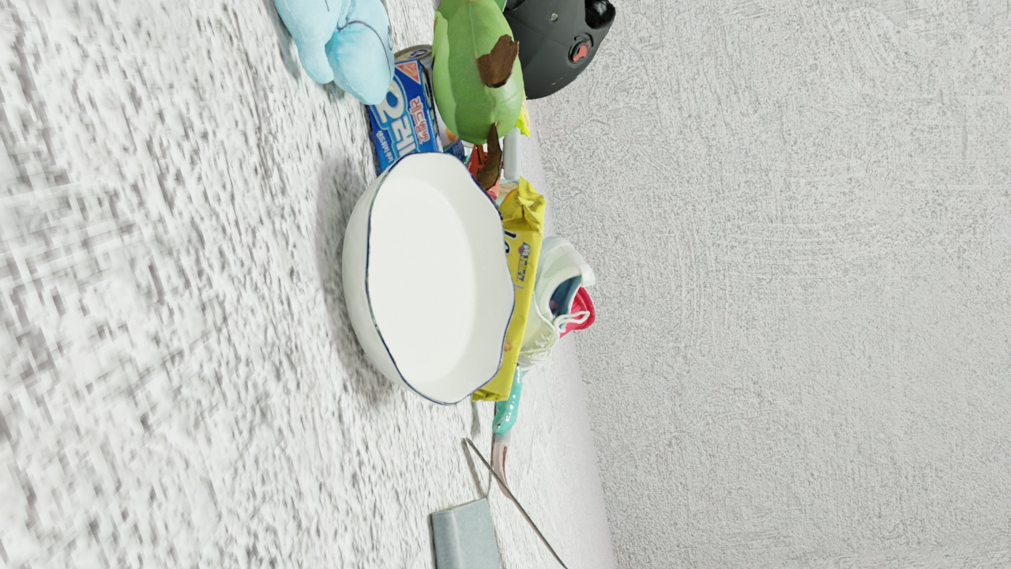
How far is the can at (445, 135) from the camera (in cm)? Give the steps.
Opposite edges: (422, 44), (460, 159)
Real span across the line of sight ≈ 13.5 cm
Span in pixels = √((460 - 422)² + (159 - 44)²) = 121 px
Focal length ≈ 720 px
Depth = focal length × real span / span in pixels = 720 × 13.5 / 121 = 80.3 cm
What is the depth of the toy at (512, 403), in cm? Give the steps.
Opposite edges: (515, 368), (503, 434)
Real span across the line of sight ≈ 8.6 cm
Span in pixels = √((515 - 503)² + (434 - 368)²) = 67 px
Depth = focal length × real span / span in pixels = 720 × 8.6 / 67 = 92.4 cm
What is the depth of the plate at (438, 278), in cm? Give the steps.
Opposite edges: (406, 155), (451, 405)
Real span across the line of sight ≈ 21.0 cm
Span in pixels = √((451 - 406)² + (405 - 155)²) = 254 px
Depth = focal length × real span / span in pixels = 720 × 21.0 / 254 = 59.5 cm
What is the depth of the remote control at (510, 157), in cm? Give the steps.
Opposite edges: (512, 129), (510, 180)
Real span across the line of sight ≈ 5.8 cm
Span in pixels = √((512 - 510)² + (180 - 129)²) = 51 px
Depth = focal length × real span / span in pixels = 720 × 5.8 / 51 = 81.9 cm
